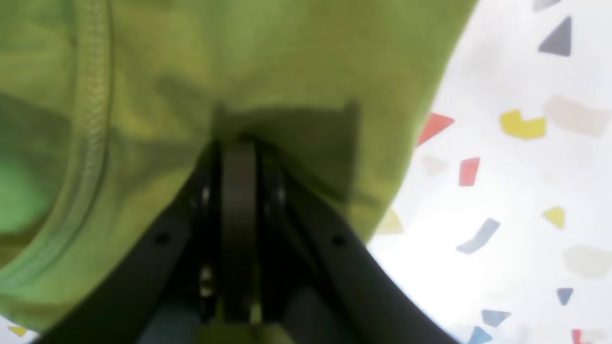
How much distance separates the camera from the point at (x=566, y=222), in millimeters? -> 137
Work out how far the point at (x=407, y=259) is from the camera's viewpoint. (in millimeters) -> 145
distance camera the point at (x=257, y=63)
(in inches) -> 4.6
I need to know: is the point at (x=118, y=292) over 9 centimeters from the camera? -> No
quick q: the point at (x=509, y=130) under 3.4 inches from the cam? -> No
